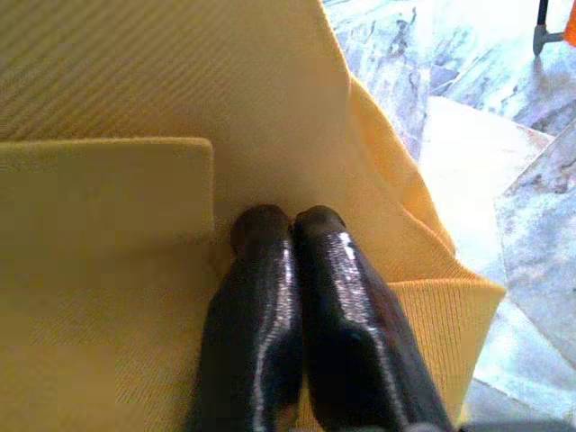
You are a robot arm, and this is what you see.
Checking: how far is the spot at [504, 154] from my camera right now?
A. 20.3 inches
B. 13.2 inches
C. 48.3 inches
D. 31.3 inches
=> D
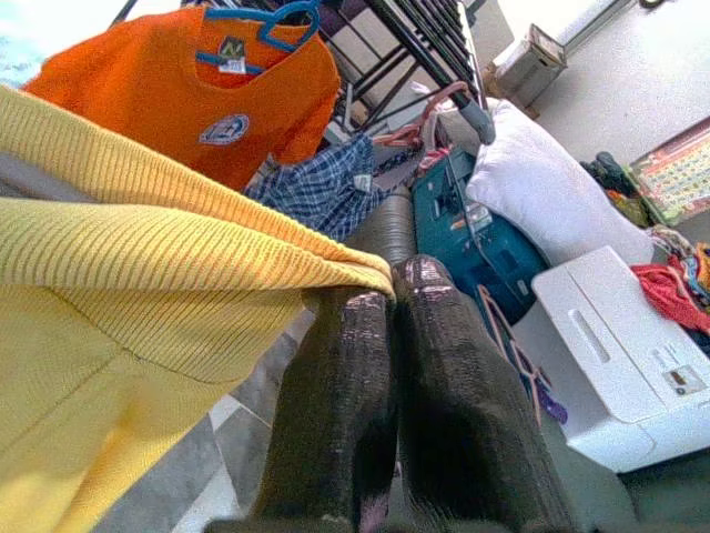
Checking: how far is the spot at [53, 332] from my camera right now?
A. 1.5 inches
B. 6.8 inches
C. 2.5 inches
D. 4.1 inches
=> D
